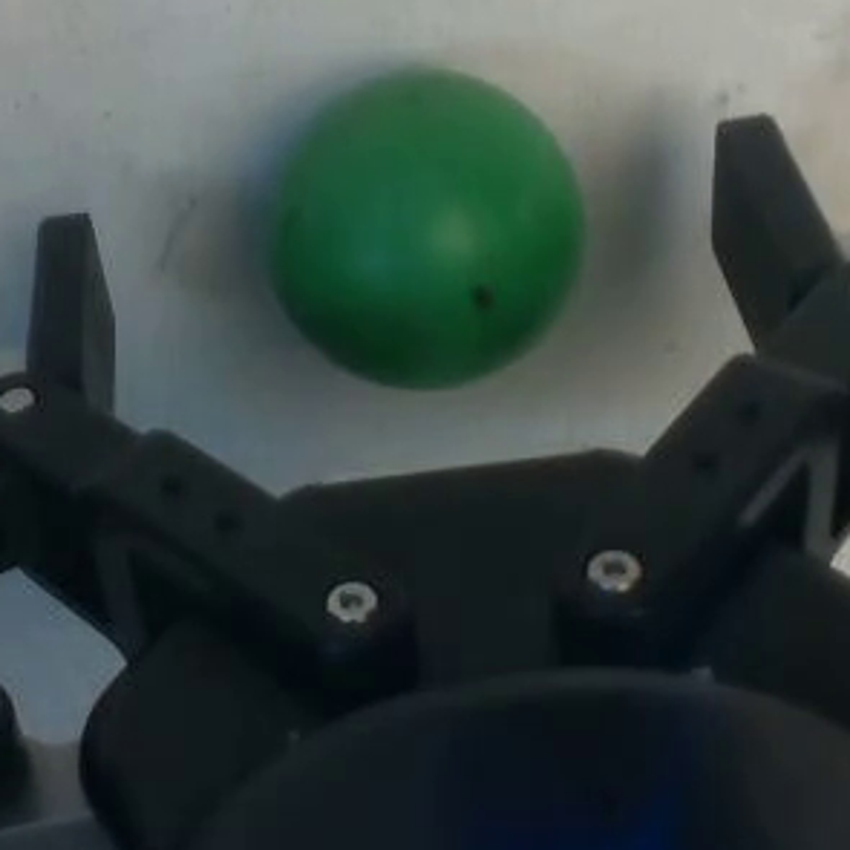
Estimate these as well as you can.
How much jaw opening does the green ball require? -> That'd be about 0.040 m.
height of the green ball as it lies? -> It's 0.041 m tall.
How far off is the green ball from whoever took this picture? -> Depth: 0.218 m.
